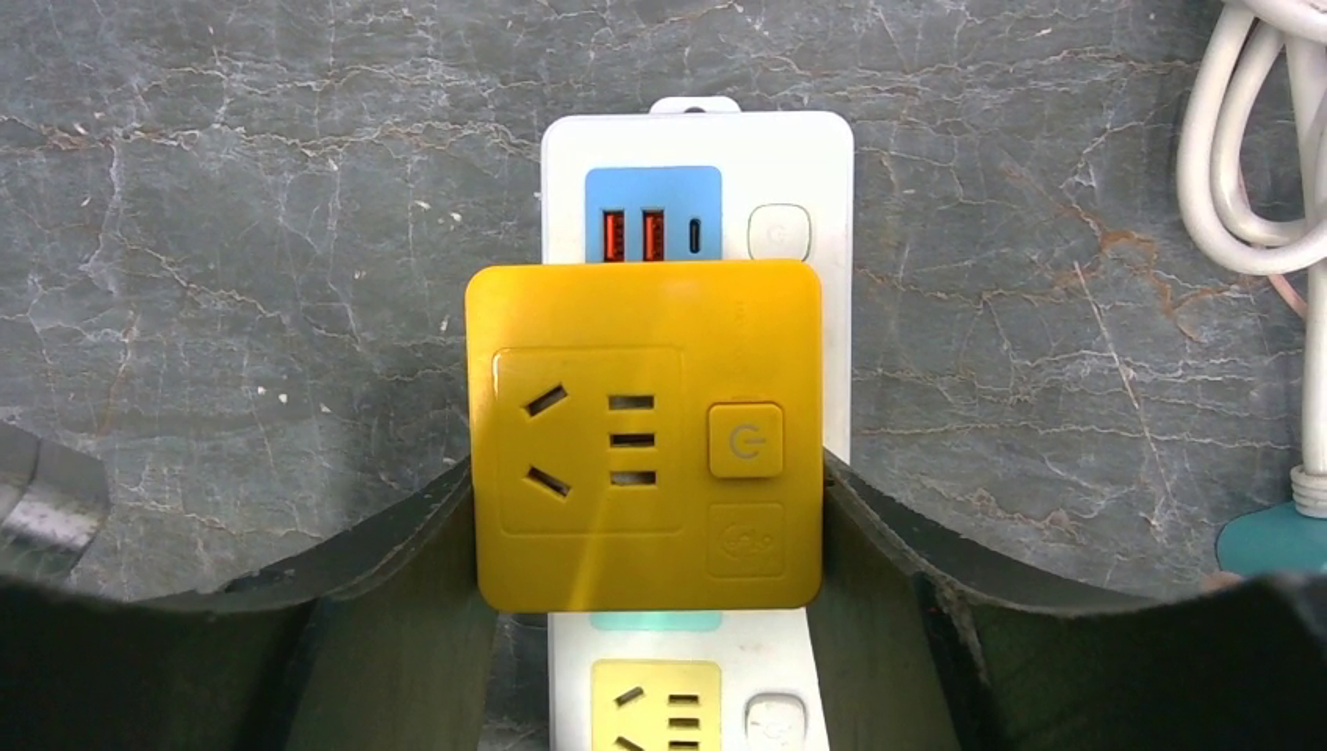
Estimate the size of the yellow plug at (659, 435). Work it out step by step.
Real size: about 6.0 cm
Edges: (471, 438), (820, 434)
Size in the image = sqrt((820 - 471)^2 + (438 - 434)^2) = 349 px
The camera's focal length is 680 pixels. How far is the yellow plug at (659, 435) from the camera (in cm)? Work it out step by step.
Depth = focal length * real size / size in the image = 680 * 6.0 / 349 = 11.7 cm
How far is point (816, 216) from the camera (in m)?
0.165
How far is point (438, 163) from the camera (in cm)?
20.0
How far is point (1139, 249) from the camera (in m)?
0.192
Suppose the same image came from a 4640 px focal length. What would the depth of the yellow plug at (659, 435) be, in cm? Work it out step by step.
Depth = focal length * real size / size in the image = 4640 * 6.0 / 349 = 79.8 cm
